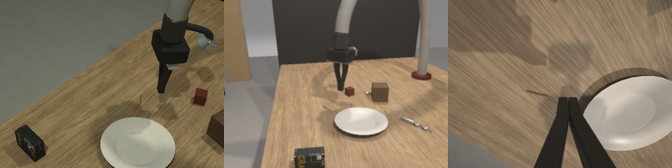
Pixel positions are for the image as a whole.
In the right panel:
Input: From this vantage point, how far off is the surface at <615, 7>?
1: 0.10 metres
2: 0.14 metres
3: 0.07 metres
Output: 2: 0.14 metres
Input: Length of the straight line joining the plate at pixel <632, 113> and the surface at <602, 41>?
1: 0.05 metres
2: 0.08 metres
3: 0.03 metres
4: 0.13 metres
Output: 4: 0.13 metres
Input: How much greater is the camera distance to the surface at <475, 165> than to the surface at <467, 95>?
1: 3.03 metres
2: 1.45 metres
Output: 2: 1.45 metres
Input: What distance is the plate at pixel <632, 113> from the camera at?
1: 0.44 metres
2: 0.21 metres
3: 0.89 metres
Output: 2: 0.21 metres
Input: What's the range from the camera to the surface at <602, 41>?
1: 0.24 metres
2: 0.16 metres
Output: 2: 0.16 metres
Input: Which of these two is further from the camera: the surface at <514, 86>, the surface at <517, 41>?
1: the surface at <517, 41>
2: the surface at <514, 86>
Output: 2: the surface at <514, 86>
